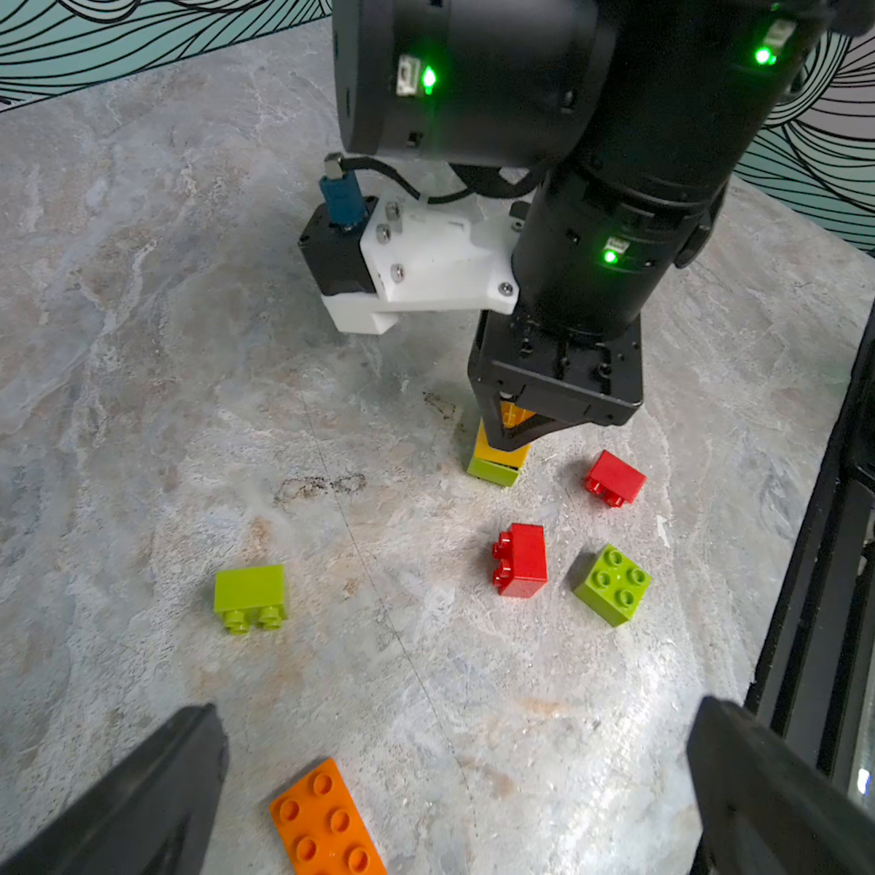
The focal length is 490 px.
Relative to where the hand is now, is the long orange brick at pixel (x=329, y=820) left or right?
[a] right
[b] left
[b] left
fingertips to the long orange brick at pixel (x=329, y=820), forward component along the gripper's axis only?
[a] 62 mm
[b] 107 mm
[a] 62 mm
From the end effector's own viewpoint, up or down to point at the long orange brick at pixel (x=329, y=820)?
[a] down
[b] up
[a] down
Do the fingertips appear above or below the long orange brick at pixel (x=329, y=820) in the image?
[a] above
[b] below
[a] above
